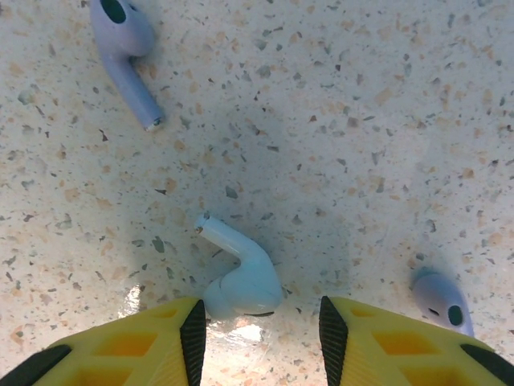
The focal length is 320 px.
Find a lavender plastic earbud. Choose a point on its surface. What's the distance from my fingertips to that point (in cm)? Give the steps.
Where the fingertips would meet: at (262, 313), depth ≈ 9.3 cm
Lavender plastic earbud: at (438, 297), depth ≈ 9.0 cm
Forward = object depth − fingertip depth = 9.0 − 9.3 = -0.3 cm
Right of the fingertips ≈ 5.1 cm
Down from the fingertips ≈ -0.5 cm
Straight-line distance = √(forward² + right² + down²) = √((-0.3)² + 5.1² + (-0.5)²) = 5.1 cm
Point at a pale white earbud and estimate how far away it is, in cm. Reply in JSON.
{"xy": [249, 289], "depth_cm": 8.8}
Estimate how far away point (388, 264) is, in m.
0.100
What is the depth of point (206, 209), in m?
0.092
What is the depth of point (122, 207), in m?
0.090
